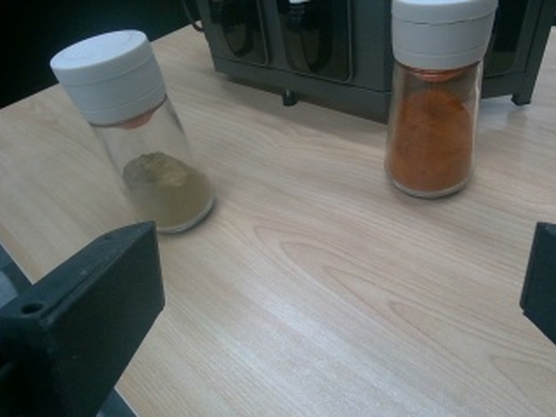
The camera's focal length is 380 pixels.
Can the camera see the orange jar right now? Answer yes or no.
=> Yes
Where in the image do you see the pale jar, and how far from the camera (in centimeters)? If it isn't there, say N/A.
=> (138, 131), 25.0 centimetres
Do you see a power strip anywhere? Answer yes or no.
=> No
